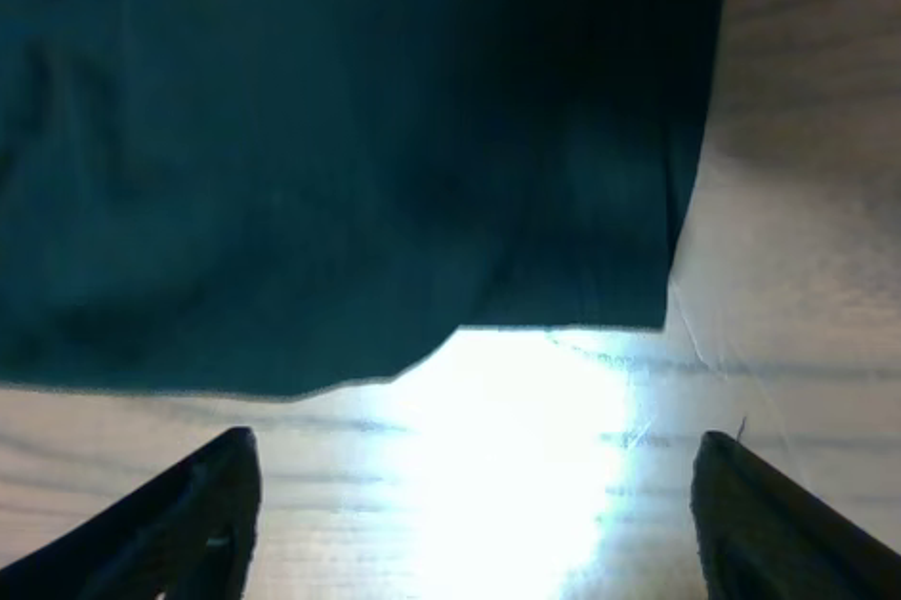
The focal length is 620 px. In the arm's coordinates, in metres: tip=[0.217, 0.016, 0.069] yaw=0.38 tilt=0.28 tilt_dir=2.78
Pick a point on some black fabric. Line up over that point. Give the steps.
Black fabric: at (277, 140)
Going straight down, the gripper lands at: (538, 309)
Error right in the picture ≈ -0.075 m
Error up in the picture ≈ 0.044 m
Picture right, in the arm's axes = (cos(yaw), sin(yaw)) = (cos(0.38), sin(0.38)) = (0.929, 0.371)
Picture up, in the arm's axes = (-sin(yaw), cos(yaw)) = (-0.371, 0.929)
Move = error right × picture right + error up × picture up = -0.075 × (0.929, 0.371) + 0.044 × (-0.371, 0.929) = (-0.086, 0.013) m
Target = tip + move = (0.217, 0.016) + (-0.086, 0.013) = (0.131, 0.029) m
Distance to move = √((-0.086)² + 0.013²) = 0.087 m
Lined up to begin with (within 0.02 m)? 0.087 ≥ 0.02, so no
